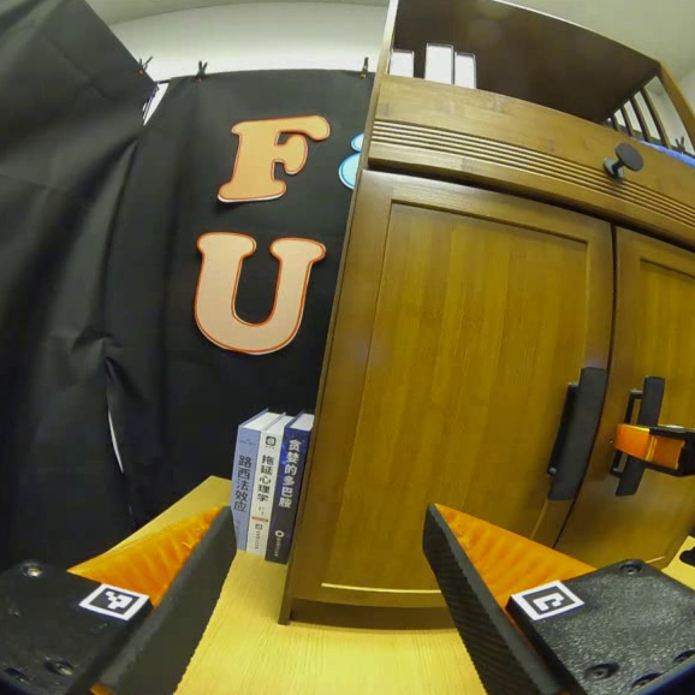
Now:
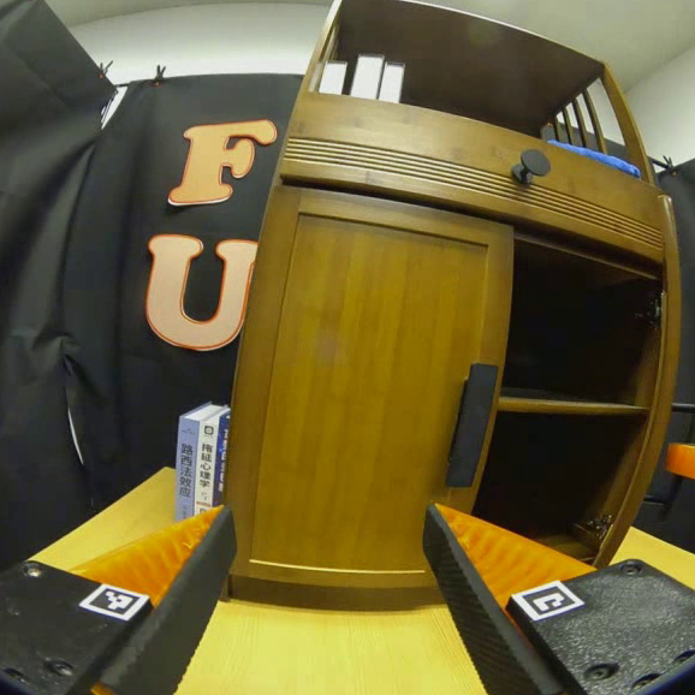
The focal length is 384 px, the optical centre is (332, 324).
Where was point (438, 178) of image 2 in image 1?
[534, 169]
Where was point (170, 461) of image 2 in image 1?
[223, 472]
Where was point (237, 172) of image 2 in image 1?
[290, 168]
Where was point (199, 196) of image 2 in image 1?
[250, 193]
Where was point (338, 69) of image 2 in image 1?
[406, 58]
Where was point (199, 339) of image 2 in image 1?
[251, 343]
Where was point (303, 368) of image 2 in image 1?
[401, 373]
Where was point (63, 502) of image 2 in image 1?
[99, 509]
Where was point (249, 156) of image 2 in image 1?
[302, 152]
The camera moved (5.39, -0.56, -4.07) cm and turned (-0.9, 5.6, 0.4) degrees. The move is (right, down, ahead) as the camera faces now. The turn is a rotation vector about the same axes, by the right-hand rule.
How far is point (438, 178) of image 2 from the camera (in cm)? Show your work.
In image 1: (534, 169)
Lens distortion: too large to triangulate
Depth by eye ~ 37.0 cm
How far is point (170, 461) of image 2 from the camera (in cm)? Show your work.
In image 1: (223, 472)
Lens distortion: too large to triangulate
Depth by eye ~ 90.5 cm
